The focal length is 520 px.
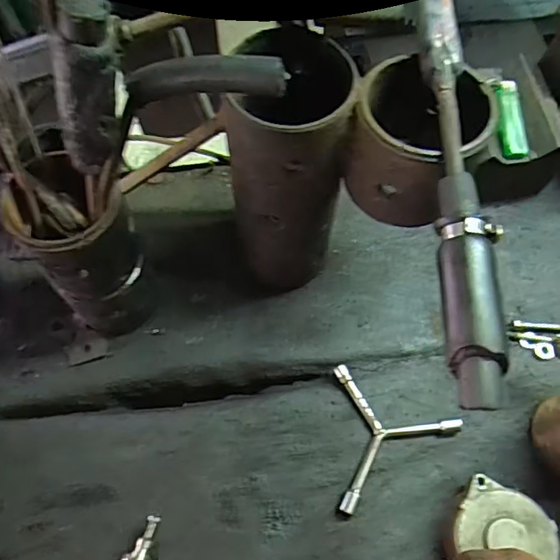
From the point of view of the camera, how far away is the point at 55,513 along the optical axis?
1.446ft

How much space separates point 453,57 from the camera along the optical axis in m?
0.315

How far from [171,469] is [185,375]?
0.283 feet

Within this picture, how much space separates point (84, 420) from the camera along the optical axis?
0.470 meters

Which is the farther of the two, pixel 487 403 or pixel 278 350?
pixel 278 350

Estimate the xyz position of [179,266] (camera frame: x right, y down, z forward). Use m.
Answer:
(-0.101, -0.014, 0.529)

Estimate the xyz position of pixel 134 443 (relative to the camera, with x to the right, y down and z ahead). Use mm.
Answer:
(-129, 145, 463)

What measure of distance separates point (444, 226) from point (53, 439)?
1.247 ft

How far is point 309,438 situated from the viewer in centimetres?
47.6

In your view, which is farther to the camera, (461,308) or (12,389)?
(12,389)

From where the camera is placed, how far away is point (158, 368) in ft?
1.644

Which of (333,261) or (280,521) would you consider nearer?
(280,521)

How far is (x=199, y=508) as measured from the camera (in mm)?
452

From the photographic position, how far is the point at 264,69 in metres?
0.256

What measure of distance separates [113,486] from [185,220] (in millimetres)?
263

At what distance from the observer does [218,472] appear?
0.462 m

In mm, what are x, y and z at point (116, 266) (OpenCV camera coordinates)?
(-128, -10, 409)

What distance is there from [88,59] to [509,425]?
44.0cm

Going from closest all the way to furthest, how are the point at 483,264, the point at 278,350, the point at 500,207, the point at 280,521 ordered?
the point at 483,264, the point at 280,521, the point at 278,350, the point at 500,207

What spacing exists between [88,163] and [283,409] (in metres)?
0.285

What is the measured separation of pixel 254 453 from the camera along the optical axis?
1.545 ft

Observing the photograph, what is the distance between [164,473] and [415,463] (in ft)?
0.733

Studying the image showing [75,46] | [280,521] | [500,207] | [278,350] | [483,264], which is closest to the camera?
[75,46]
